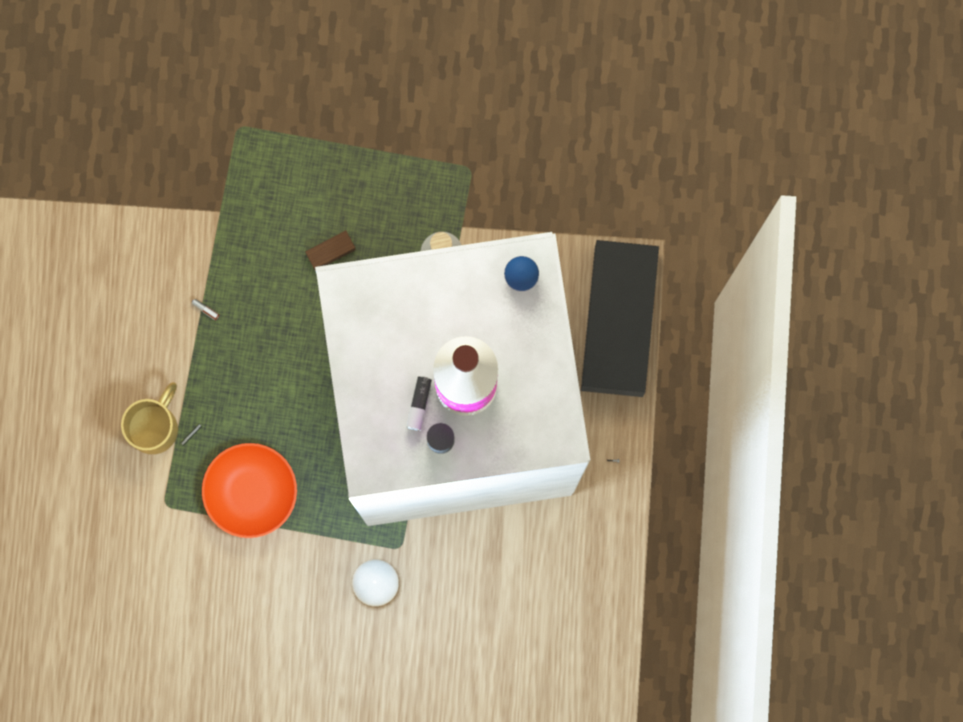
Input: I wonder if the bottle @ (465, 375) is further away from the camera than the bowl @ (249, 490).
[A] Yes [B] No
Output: [B]
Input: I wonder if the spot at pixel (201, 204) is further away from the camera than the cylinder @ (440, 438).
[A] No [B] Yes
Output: [B]
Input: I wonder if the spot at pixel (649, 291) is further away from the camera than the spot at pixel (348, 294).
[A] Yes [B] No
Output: [A]
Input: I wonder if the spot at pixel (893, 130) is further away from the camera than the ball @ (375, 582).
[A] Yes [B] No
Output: [A]
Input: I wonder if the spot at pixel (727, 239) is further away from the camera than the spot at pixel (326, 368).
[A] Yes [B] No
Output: [A]
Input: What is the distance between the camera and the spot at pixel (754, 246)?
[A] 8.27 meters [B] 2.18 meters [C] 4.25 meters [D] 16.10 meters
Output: [C]
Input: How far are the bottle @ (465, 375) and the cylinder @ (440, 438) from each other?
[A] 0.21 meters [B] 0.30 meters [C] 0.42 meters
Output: [A]
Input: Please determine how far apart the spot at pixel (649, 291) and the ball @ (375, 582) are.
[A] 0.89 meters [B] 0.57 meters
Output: [B]
